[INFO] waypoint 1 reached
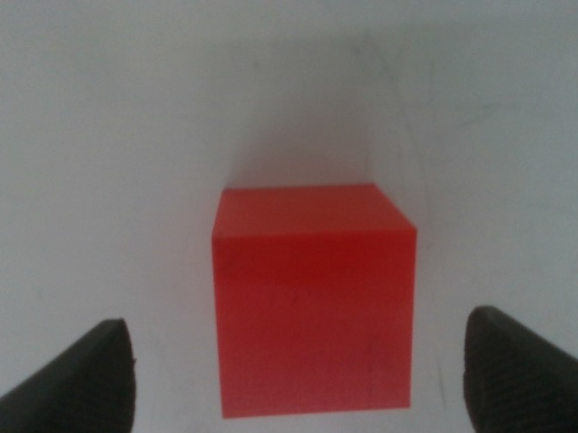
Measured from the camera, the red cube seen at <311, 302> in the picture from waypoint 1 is 12.8 cm away.
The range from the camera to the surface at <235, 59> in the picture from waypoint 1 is 16.0 cm.
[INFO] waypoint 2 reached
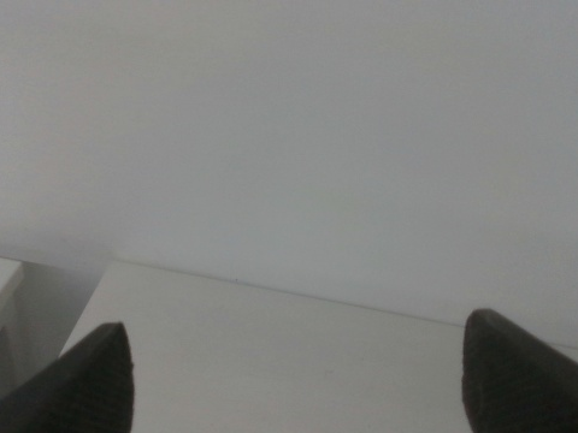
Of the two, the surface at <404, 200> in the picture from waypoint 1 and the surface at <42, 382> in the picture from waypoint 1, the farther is the surface at <404, 200> in the picture from waypoint 1.
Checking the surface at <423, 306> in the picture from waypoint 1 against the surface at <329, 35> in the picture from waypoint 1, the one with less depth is the surface at <329, 35> in the picture from waypoint 1.
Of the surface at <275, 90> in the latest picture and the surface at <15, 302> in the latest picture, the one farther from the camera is the surface at <15, 302> in the latest picture.
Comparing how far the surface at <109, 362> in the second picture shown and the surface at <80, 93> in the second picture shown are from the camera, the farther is the surface at <80, 93> in the second picture shown.
